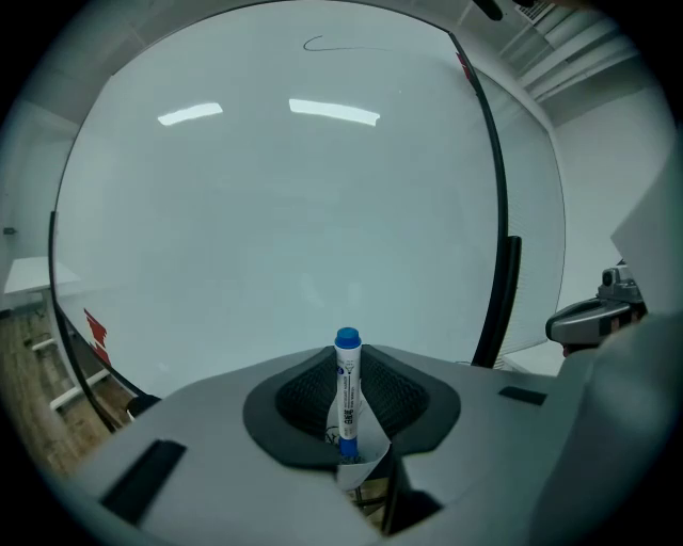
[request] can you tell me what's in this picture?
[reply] a gripper is holding a blue and white marker upright in front of a large whiteboard that has a thin dark line drawn near the top.
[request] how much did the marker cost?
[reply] i can't tell its price from the photo.
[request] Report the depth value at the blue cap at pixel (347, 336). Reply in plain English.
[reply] Its depth is about 0.105 meters.
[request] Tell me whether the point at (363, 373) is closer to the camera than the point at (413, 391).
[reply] No.
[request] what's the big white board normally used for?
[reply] writing and drawing on
